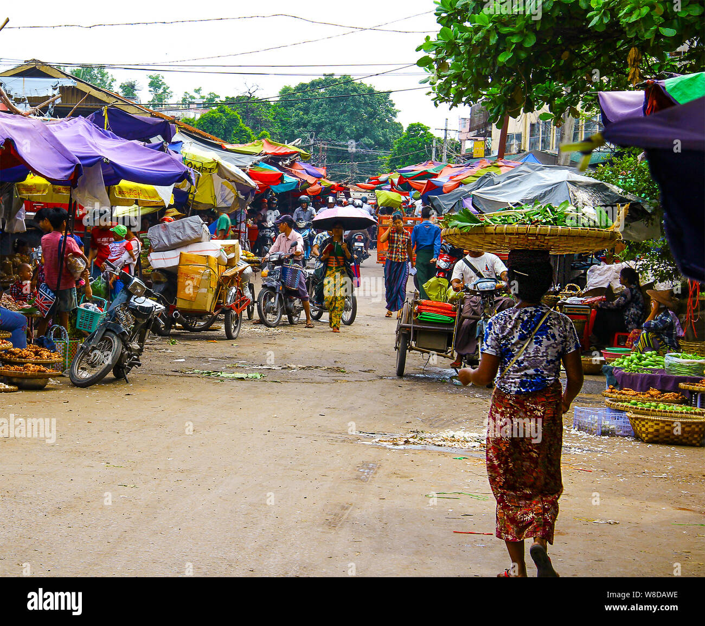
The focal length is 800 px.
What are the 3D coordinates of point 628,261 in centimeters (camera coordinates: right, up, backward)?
(460, 85, -1337)

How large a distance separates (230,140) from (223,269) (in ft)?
122

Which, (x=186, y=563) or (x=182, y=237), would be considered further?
(x=182, y=237)

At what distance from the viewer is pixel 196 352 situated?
40.7ft

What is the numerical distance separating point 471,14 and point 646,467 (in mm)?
4159

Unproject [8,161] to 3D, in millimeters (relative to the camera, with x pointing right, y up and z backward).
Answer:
(-4019, 1773, -9398)

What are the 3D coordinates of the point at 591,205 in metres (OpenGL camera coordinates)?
(3.67, 1.65, -12.34)

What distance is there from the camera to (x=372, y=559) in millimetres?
4324

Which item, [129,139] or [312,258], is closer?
[129,139]

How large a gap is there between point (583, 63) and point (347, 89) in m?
71.6

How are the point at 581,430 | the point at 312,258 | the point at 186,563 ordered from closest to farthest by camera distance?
the point at 186,563
the point at 581,430
the point at 312,258

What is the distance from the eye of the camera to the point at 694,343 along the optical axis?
965cm

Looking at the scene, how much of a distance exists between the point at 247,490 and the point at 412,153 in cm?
6270

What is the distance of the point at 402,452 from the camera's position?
7008mm

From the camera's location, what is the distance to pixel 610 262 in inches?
563

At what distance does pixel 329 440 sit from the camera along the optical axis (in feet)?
23.8

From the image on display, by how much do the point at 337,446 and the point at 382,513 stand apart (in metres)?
1.90

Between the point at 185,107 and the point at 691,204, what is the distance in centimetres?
6572

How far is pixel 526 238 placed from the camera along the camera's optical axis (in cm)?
511

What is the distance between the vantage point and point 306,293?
1593 cm

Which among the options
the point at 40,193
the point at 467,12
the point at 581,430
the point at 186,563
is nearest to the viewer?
the point at 186,563

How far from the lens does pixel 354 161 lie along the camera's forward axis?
7169 centimetres
